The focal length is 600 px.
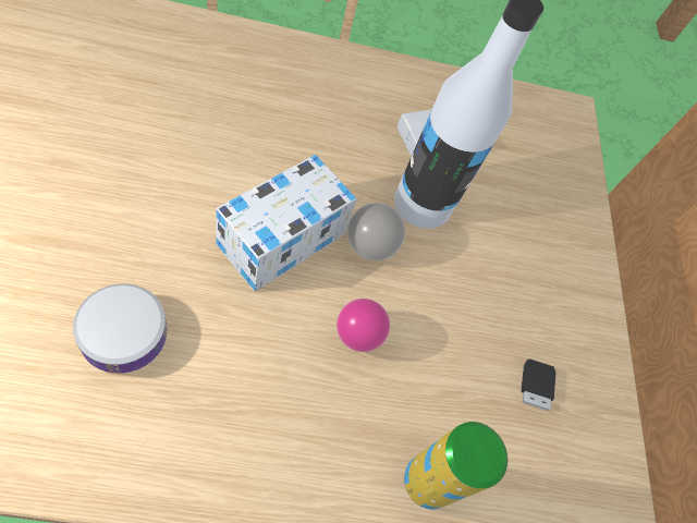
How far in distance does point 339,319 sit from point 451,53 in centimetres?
168.6

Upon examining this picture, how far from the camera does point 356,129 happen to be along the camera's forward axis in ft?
2.654

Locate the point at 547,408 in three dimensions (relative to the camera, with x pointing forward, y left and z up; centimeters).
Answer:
(65.4, -21.6, -15.9)

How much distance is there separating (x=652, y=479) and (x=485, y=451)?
53.8 cm

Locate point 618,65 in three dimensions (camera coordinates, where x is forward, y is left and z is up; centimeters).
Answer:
(222.2, -99.6, 72.3)

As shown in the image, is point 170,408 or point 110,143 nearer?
point 170,408

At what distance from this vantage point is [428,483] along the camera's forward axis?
53.0cm

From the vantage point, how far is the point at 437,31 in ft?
6.967

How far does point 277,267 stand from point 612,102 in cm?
186.2

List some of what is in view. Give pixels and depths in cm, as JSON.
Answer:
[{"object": "ball", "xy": [376, 231], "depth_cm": 66.0}, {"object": "plug", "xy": [538, 384], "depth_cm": 66.4}, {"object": "box", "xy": [283, 221], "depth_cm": 62.5}, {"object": "can", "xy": [120, 328], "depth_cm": 58.0}]

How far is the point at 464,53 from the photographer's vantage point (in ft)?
6.862

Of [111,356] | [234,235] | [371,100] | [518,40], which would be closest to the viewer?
[518,40]

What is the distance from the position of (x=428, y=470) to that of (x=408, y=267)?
261mm

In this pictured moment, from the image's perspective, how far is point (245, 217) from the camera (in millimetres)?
619

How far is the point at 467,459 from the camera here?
18.93 inches

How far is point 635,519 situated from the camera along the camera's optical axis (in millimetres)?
621

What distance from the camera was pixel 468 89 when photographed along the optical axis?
575 millimetres

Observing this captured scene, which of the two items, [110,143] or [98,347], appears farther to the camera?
[110,143]
